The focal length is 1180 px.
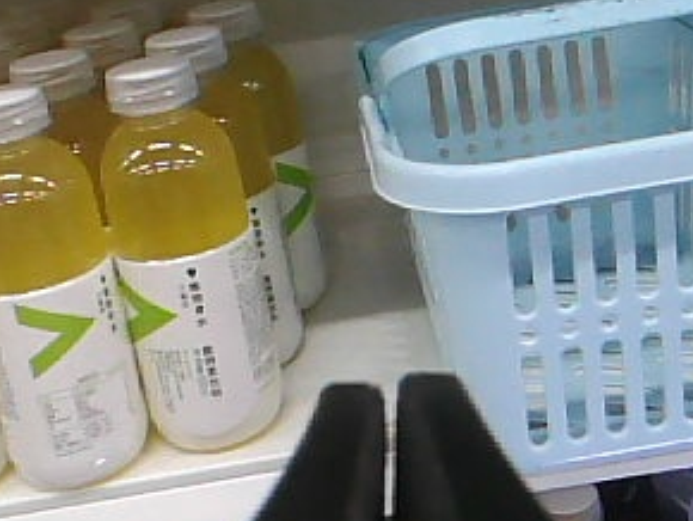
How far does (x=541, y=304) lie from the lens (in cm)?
46.6

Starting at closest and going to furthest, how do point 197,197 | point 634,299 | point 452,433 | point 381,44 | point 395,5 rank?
point 452,433, point 634,299, point 197,197, point 381,44, point 395,5

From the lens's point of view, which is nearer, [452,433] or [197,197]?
[452,433]

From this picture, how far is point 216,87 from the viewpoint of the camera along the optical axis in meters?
0.583

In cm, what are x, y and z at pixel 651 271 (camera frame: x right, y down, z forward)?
(12.2, 0.5, 47.0)

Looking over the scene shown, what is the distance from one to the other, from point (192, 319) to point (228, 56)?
0.478ft

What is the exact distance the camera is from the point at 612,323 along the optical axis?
476mm

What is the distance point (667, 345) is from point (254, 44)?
0.293m

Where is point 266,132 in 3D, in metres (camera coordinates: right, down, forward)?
(-0.044, -0.069, 0.641)

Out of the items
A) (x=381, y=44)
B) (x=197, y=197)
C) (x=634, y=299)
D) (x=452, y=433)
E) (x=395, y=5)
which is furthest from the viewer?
(x=395, y=5)

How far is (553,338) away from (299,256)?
23.2cm

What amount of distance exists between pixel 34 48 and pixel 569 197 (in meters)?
0.349

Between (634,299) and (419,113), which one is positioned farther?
(419,113)

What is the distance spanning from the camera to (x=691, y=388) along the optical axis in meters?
0.497

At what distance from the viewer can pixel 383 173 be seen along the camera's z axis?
1.498 ft

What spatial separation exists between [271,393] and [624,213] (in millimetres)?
205

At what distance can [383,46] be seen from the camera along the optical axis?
653 mm

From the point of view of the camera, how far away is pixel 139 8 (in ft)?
2.202

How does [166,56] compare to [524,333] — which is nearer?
[524,333]

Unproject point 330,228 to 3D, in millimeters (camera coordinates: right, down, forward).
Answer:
(-11, -22, 813)

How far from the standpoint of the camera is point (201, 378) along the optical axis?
0.546 meters

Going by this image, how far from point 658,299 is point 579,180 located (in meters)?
0.072

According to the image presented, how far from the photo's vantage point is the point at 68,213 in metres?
0.520
